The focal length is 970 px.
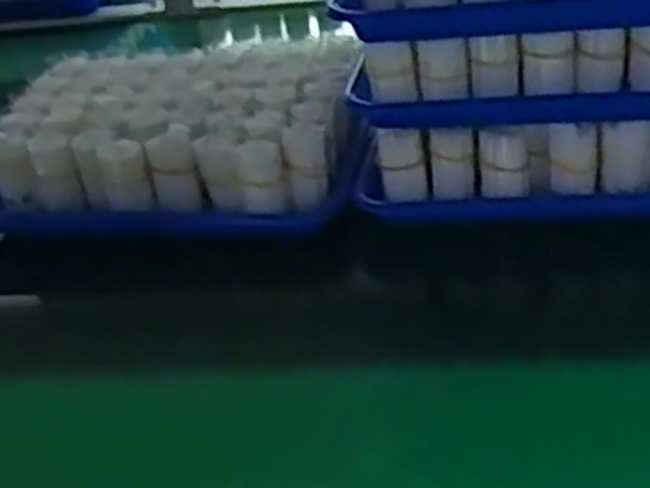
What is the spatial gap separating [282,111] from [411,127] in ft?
0.41

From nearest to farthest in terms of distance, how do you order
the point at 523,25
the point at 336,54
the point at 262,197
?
the point at 523,25 < the point at 262,197 < the point at 336,54

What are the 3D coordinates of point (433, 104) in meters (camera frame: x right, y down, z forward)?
(0.080, -0.103, 0.710)

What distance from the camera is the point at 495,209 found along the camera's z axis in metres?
0.74

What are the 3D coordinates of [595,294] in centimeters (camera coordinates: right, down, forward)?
(23.2, 4.3, 81.3)

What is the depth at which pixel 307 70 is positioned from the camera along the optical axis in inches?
33.12

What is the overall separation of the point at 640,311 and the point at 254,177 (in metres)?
0.35

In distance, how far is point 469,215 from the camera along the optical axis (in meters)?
0.74

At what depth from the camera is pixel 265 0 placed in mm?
1347

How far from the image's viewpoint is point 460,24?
674 millimetres

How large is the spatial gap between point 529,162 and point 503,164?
2.5cm

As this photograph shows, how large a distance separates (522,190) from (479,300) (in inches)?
5.31

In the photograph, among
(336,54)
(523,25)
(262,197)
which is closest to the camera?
(523,25)

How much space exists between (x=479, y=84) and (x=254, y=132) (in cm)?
18.1

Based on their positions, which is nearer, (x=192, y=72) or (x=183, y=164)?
(x=183, y=164)

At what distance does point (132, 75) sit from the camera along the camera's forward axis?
2.998 feet

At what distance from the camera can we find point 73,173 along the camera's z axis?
2.701 ft

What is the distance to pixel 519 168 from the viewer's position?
28.50 inches

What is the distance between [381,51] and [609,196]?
0.21 m

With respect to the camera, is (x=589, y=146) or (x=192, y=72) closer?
(x=589, y=146)

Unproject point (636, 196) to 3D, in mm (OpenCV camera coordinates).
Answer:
(240, -37, 727)

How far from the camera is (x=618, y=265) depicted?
30.88 inches

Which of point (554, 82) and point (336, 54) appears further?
point (336, 54)
